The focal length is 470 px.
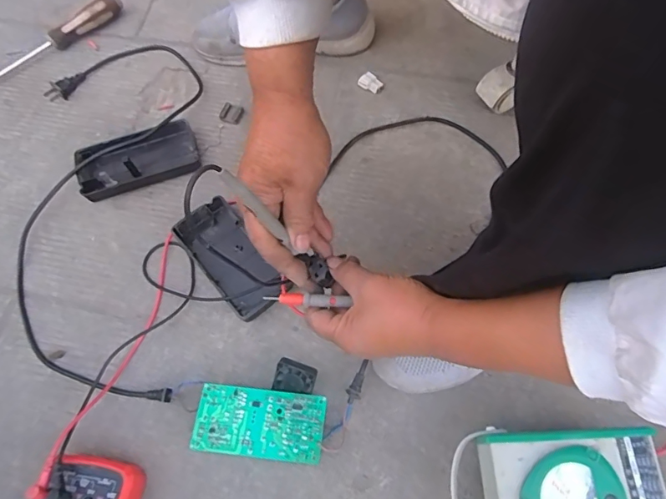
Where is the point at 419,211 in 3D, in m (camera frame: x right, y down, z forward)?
(0.104, -0.045, 0.557)

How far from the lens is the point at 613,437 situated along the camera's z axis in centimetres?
39.7

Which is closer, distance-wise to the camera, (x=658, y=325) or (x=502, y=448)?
(x=658, y=325)

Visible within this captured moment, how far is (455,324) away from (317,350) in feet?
0.717

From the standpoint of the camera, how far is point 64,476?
42.6 centimetres

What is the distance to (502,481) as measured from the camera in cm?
38.6

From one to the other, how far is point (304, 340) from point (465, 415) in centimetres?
18.0

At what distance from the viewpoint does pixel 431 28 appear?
0.690m

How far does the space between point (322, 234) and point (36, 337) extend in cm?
35.5

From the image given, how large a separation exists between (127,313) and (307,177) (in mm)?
313

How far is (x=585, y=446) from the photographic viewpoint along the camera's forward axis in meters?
0.393

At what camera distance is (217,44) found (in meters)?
0.641

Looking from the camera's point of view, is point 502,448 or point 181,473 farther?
point 181,473

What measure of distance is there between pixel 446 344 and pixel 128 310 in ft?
1.218

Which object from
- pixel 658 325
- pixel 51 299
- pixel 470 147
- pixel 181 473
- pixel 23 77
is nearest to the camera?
pixel 658 325

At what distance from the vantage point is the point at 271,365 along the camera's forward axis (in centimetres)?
49.5

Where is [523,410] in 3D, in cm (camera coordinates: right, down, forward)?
(19.1, 16.2, 46.5)

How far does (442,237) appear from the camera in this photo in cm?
54.3

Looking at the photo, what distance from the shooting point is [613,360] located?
232mm

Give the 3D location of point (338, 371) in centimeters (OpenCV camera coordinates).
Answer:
(0.6, 12.8, 48.9)

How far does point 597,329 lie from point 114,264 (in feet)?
1.646

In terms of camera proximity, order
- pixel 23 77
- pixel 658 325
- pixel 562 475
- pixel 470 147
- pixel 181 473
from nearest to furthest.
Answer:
pixel 658 325 < pixel 562 475 < pixel 181 473 < pixel 470 147 < pixel 23 77

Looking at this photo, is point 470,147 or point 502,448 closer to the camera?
point 502,448
